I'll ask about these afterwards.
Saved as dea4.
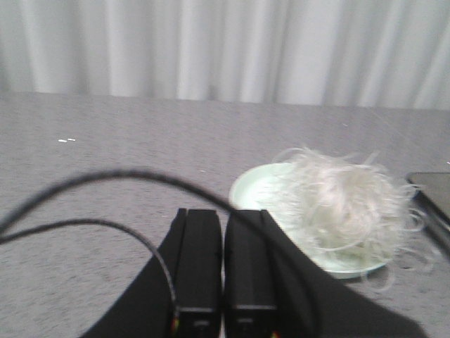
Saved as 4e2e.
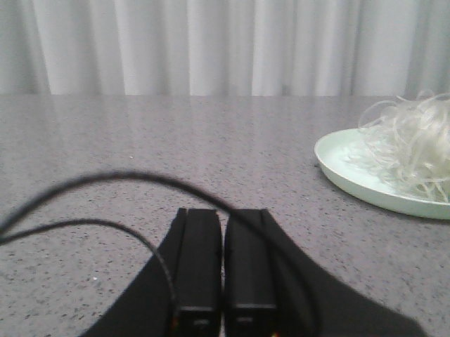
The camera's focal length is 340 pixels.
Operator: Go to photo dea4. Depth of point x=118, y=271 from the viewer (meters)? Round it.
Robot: 0.31 meters
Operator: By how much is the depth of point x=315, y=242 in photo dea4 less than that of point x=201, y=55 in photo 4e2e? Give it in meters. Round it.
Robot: 0.35 meters
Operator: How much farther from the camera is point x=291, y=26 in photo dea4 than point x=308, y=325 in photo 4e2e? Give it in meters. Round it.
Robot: 0.61 meters
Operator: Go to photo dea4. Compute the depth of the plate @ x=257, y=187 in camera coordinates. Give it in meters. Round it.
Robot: 0.44 meters
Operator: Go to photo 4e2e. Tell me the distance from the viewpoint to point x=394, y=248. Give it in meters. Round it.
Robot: 0.25 meters
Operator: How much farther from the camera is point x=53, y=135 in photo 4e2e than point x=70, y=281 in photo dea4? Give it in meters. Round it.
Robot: 0.18 meters
